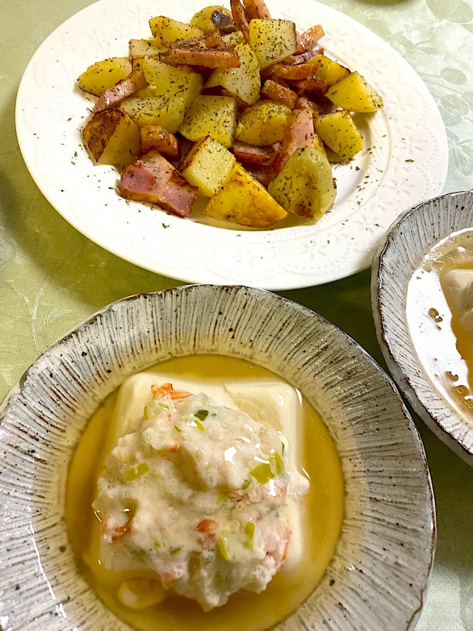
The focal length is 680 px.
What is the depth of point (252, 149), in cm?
42.7
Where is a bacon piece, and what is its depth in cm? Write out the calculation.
Pixel: (201, 58)
Edge pixels: (159, 55), (239, 60)
Apparent size = √((239 − 159)² + (60 − 55)²) = 80 px
Real size ≈ 4.9 cm
Distance from the camera = focal length × real size / apparent size = 680 × 4.9 / 80 = 41.7 cm
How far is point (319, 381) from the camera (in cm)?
31.3
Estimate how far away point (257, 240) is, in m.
0.376
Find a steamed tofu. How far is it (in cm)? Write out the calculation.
Pixel: (230, 397)
Edge pixels: (139, 374), (302, 459)
Apparent size = √((302 − 139)² + (459 − 374)²) = 184 px
Real size ≈ 8.4 cm
Distance from the camera = focal length × real size / apparent size = 680 × 8.4 / 184 = 31.0 cm
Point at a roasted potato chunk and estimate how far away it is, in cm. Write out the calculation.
Pixel: (245, 202)
Edge pixels: (217, 192), (286, 216)
Apparent size = √((286 − 217)² + (216 − 192)²) = 73 px
Real size ≈ 4.2 cm
Distance from the camera = focal length × real size / apparent size = 680 × 4.2 / 73 = 39.1 cm
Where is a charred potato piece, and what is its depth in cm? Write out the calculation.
Pixel: (112, 138)
Edge pixels: (94, 115), (131, 162)
Apparent size = √((131 − 94)² + (162 − 115)²) = 60 px
Real size ≈ 3.5 cm
Distance from the camera = focal length × real size / apparent size = 680 × 3.5 / 60 = 39.7 cm
